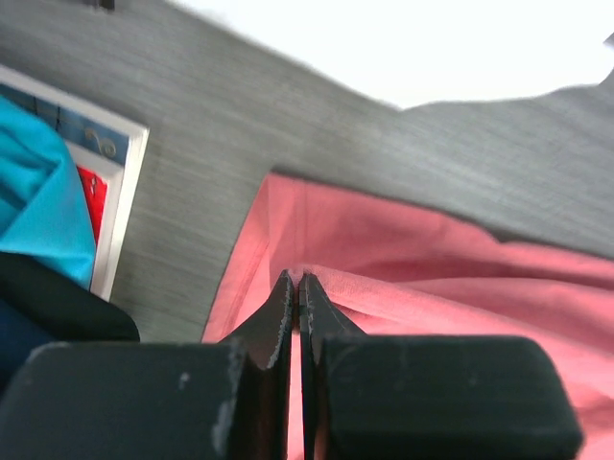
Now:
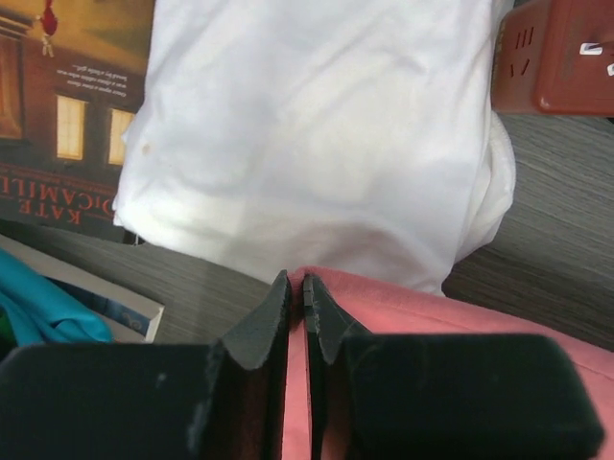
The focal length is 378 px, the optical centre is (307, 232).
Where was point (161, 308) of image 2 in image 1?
[145, 130]
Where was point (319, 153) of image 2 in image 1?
out of view
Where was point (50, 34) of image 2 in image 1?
out of view
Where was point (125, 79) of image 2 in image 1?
out of view
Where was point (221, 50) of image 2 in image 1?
out of view
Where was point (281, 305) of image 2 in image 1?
on the gripper
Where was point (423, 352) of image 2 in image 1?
on the gripper
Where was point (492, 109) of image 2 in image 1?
out of view
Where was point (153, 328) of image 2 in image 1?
[134, 159]
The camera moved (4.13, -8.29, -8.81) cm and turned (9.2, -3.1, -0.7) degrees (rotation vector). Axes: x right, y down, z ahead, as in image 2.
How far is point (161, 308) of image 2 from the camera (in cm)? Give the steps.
In image 1: (145, 130)
Lens distortion: small
With the camera's turn undone = (145, 130) rotated by (-9.2, 3.1, 0.7) degrees = (174, 193)
Disparity in y = 193 - 308 = -115 px
Pixels from centre = 193 - 232 = -39 px
Depth = (focal length * move down - pixels from centre * move ahead) / disparity = (378 * (-8.29) - (-39) * (-8.81)) / (-115) = (-3133.62 - 343.59) / (-115) = -3477.21 / (-115) = 30.2 cm
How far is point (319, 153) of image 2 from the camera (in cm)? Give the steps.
In image 1: out of view, so can't triangulate
Depth by eye ~ 22.3 cm
